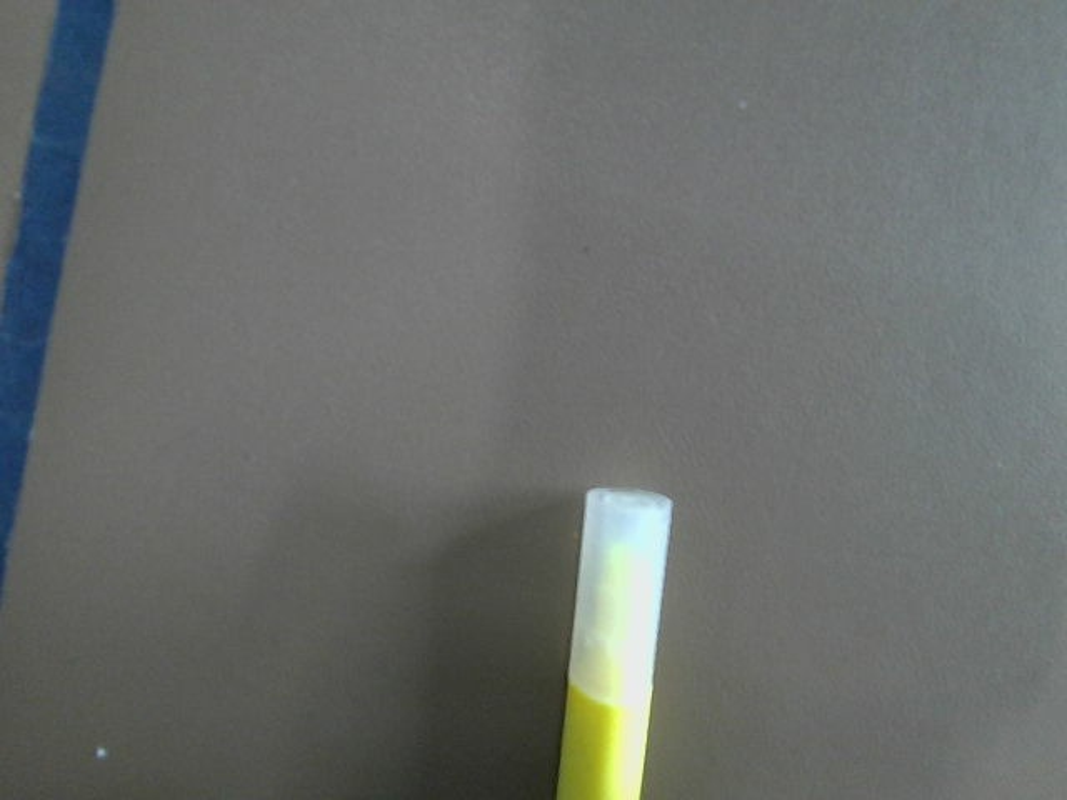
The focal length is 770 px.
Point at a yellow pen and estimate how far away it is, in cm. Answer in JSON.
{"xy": [627, 520], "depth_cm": 13.6}
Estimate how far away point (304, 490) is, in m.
0.144
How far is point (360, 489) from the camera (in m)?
0.144
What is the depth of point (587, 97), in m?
0.138
